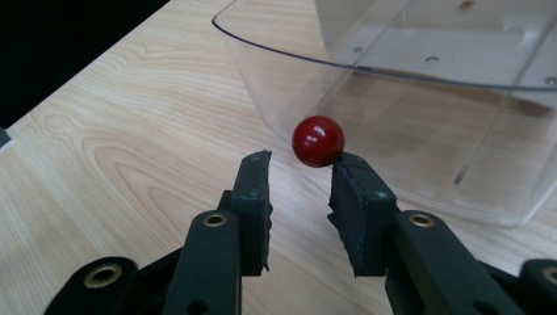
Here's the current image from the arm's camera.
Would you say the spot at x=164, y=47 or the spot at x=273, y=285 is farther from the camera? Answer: spot at x=164, y=47
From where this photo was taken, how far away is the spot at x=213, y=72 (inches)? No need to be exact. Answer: 10
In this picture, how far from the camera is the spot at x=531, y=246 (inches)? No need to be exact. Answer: 4
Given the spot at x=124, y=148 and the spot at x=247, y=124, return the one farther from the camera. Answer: spot at x=124, y=148
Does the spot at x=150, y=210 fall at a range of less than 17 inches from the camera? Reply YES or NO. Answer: YES
